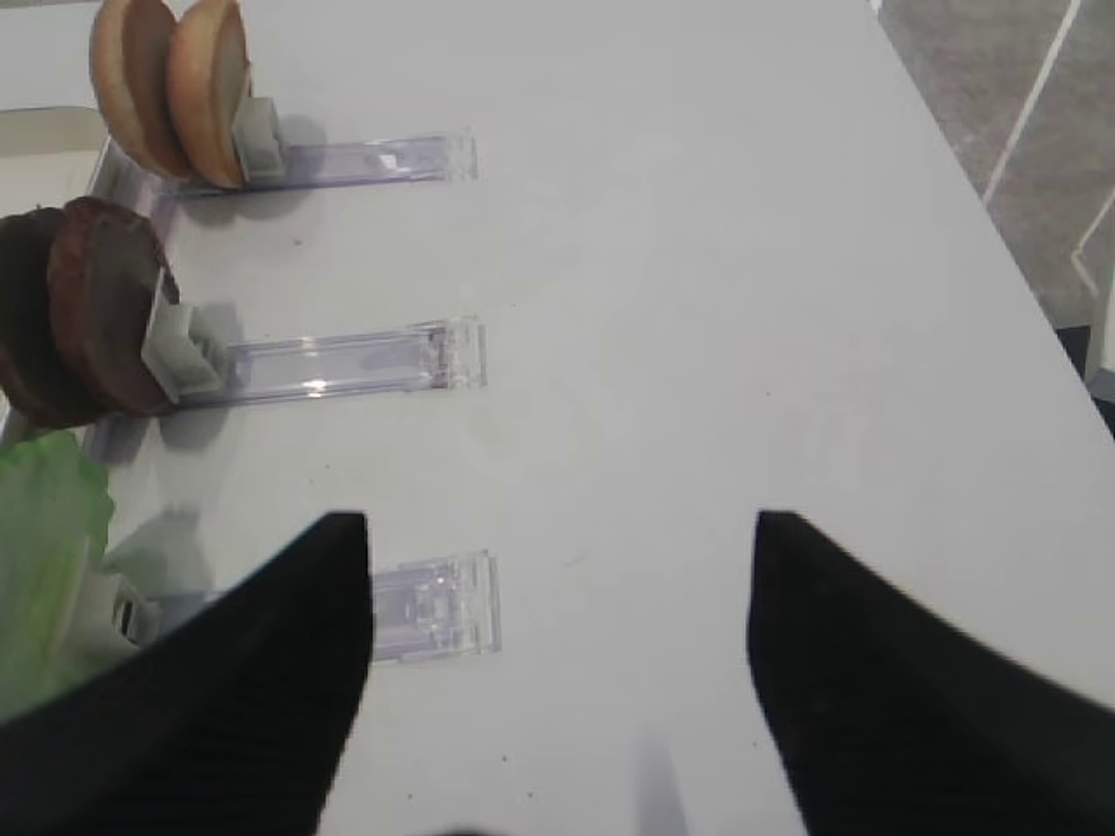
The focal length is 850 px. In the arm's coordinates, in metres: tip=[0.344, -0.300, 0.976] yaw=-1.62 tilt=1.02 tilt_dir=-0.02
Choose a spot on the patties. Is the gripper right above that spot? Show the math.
Patties: pixel (96, 333)
Spot straight below the gripper: (582, 826)
Gap right in the image ≈ -0.179 m
Gap up in the image ≈ 0.156 m
Image right, in the arm's axes = (cos(yaw), sin(yaw)) = (cos(-1.62), sin(-1.62)) = (-0.049, -0.999)
Image up, in the arm's axes = (-sin(yaw), cos(yaw)) = (0.999, -0.049)
Move = gap right × image right + gap up × image up = -0.179 × (-0.049, -0.999) + 0.156 × (0.999, -0.049) = (0.165, 0.171) m
Goal = tip + move = (0.344, -0.300) + (0.165, 0.171) = (0.509, -0.129) m
Length of the move = √(0.165² + 0.171²) = 0.238 m
Lined up (within 0.02 m)? 0.238 ≥ 0.02, so no
